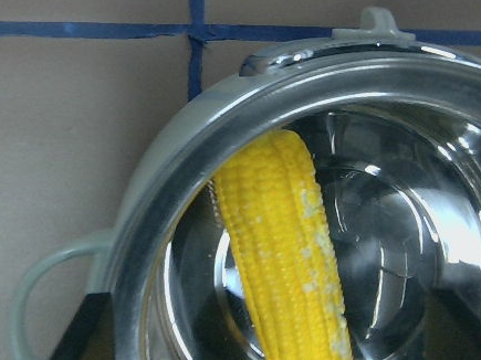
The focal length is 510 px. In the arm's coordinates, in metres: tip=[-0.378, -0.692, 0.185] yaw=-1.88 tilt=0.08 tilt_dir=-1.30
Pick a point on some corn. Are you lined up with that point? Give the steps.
Corn: at (270, 202)
Where the gripper would land: (237, 223)
Offset right in the image ≈ 0.016 m
Offset up in the image ≈ 0.010 m
Image right, in the arm's axes = (cos(yaw), sin(yaw)) = (cos(-1.88), sin(-1.88)) = (-0.304, -0.953)
Image up, in the arm's axes = (-sin(yaw), cos(yaw)) = (0.953, -0.304)
Move = offset right · image right + offset up · image up = 0.016 · (-0.304, -0.953) + 0.010 · (0.953, -0.304) = (0.005, -0.018) m
New position = tip + move = (-0.378, -0.692) + (0.005, -0.018) = (-0.373, -0.710) m
Distance to move = √(0.005² + (-0.018)²) = 0.019 m
Lined up (within 0.02 m)? 0.019 < 0.02, so yes
